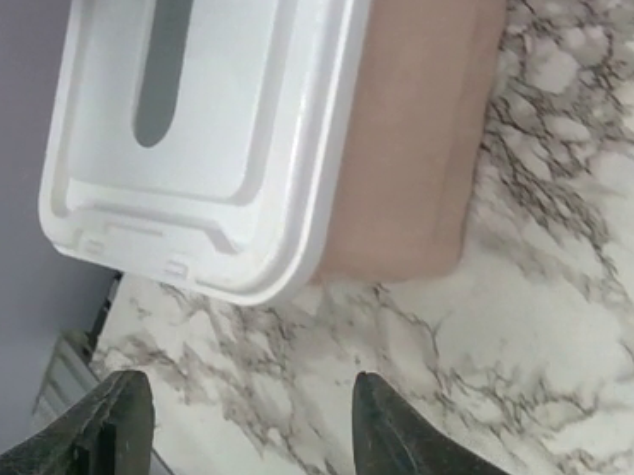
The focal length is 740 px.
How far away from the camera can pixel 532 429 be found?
1.195ft

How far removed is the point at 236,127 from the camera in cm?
30.6

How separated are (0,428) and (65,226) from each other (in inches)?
15.07

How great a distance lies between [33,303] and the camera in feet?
2.14

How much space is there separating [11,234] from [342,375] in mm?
328

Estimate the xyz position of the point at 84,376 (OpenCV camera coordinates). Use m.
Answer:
(-0.210, 0.125, 0.649)

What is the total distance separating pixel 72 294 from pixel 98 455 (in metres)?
0.60

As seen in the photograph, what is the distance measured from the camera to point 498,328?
15.17 inches

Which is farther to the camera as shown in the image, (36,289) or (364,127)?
(36,289)

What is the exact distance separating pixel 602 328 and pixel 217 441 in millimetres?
285

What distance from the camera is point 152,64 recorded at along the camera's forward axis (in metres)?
0.35

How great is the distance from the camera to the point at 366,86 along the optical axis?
0.998ft

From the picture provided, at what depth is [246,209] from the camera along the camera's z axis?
0.30 meters

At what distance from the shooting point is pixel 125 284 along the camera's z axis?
0.63m

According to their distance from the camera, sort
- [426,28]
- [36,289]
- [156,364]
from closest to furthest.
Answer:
[426,28], [156,364], [36,289]

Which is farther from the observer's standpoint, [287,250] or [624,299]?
[624,299]

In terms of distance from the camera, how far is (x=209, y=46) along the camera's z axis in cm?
32.6

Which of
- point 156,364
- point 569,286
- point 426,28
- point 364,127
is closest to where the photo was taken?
point 364,127

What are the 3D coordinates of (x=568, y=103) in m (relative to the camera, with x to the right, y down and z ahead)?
(0.123, -0.066, 0.379)

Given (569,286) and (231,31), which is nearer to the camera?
(231,31)

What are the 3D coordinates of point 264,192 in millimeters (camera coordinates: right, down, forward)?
(-21, -17, 292)

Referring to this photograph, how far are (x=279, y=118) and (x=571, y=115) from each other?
164mm

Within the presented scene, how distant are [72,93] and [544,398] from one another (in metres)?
0.30
